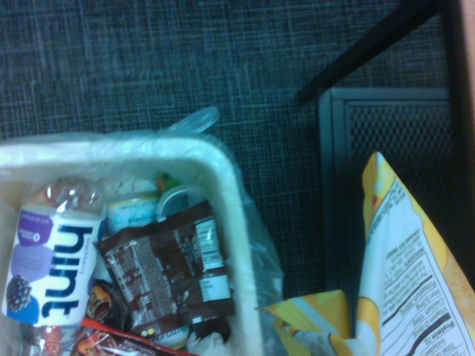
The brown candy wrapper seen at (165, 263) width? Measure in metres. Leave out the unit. 0.093
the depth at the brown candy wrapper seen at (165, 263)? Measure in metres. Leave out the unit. 0.398
